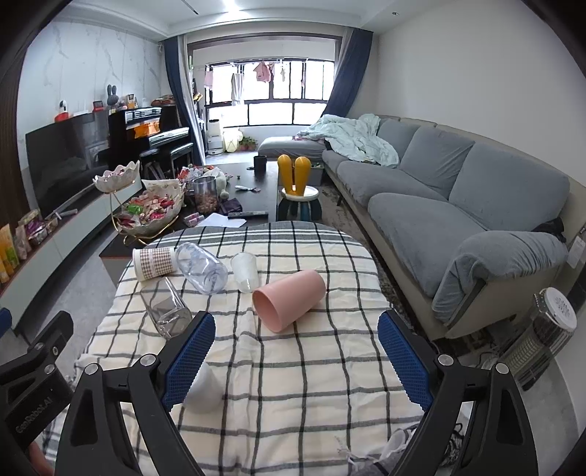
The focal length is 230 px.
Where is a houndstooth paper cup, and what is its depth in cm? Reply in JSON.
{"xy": [151, 261], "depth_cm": 38.6}
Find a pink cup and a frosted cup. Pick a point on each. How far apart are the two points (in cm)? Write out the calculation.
Pink cup: at (279, 303), depth ≈ 30.7 cm
Frosted cup: at (243, 263), depth ≈ 40.7 cm
Offset in the image plane ≈ 9.0 cm
Depth offset = 40.7 − 30.7 = 10.0 cm
Distance = √(offset in the image plane² + depth offset²) = √(9.0² + 10.0²) = 13.5 cm
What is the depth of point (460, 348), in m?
0.740
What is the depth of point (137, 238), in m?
0.637
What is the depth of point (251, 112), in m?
3.921
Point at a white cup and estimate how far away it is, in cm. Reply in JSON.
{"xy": [204, 395], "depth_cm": 21.1}
